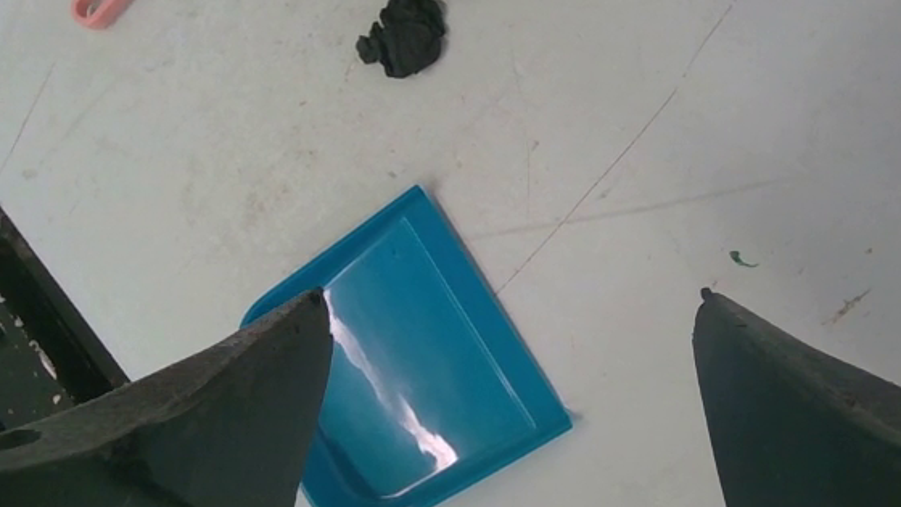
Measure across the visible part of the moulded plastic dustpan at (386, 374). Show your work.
Real size ≈ 12.2 cm
Endpoints: (314, 260), (459, 490)
Size in the image = √((459 - 314)² + (490 - 260)²) = 272 px
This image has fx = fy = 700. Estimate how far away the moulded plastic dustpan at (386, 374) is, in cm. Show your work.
Distance = focal length × real size / size in the image = 700 × 12.2 / 272 = 31.4 cm
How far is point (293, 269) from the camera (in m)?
0.333
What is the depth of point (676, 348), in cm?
29.6
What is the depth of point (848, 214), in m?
0.288
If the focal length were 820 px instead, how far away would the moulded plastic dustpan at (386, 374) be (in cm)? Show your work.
Distance = focal length × real size / size in the image = 820 × 12.2 / 272 = 36.8 cm
